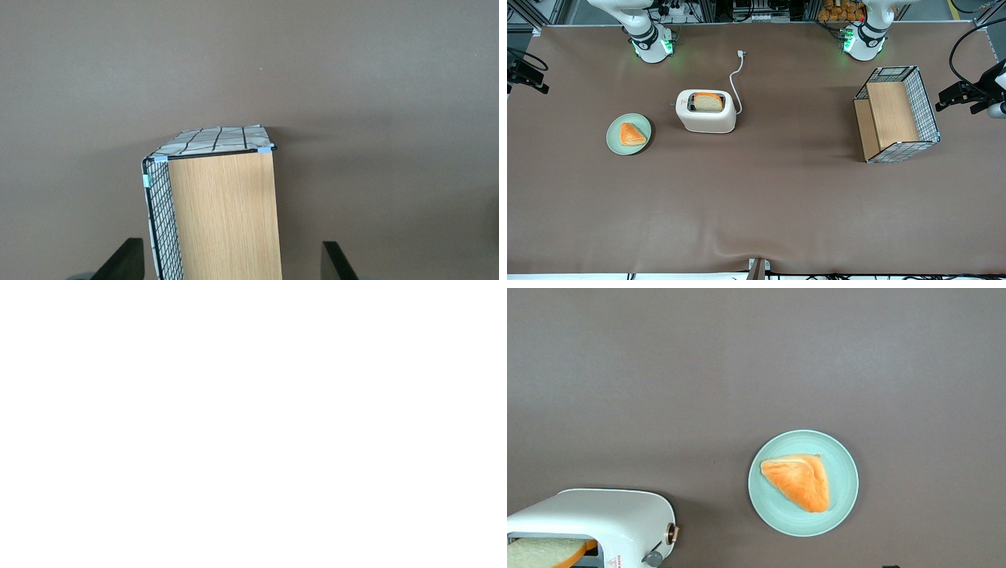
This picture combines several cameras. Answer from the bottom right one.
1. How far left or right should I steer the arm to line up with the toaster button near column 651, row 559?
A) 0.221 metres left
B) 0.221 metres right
A)
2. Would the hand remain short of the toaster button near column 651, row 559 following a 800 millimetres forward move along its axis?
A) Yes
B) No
B)
